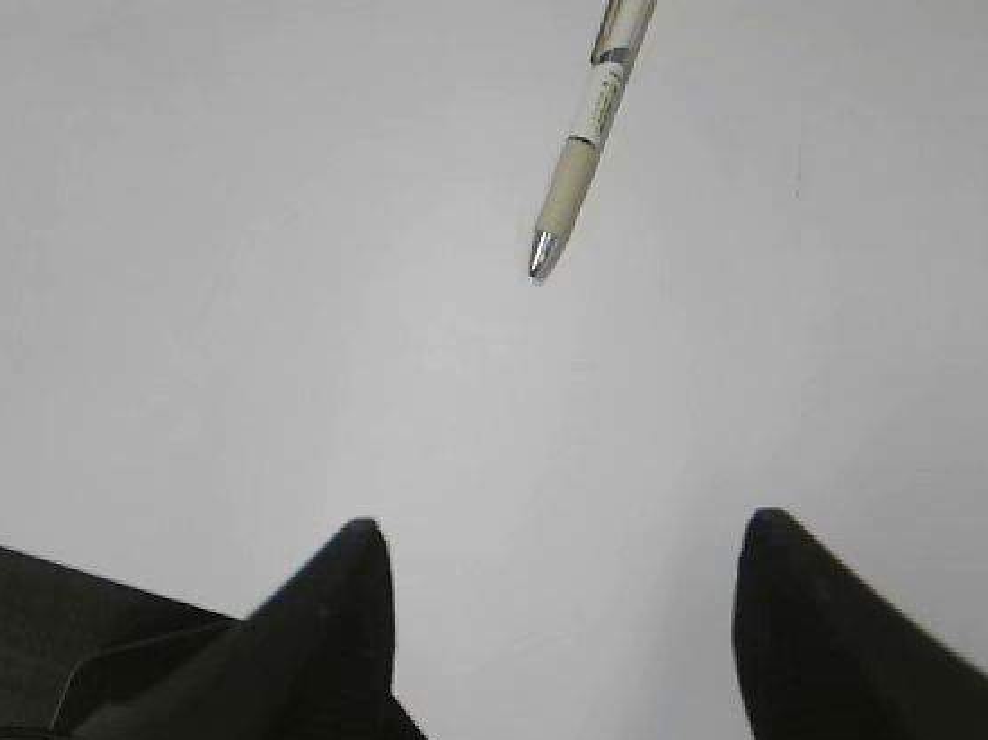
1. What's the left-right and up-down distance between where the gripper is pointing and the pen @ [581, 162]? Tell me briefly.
Approximately 1 cm to the right and 2 cm up.
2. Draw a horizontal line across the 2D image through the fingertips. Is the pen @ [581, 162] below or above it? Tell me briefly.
The pen @ [581, 162] appears above the fingertips in the 2D image.
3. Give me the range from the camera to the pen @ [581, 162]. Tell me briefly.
About 32 cm from the camera.
